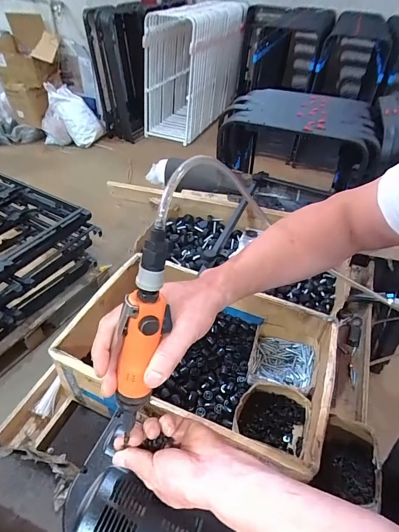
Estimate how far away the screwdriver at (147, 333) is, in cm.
33.3
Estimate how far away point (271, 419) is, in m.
0.65
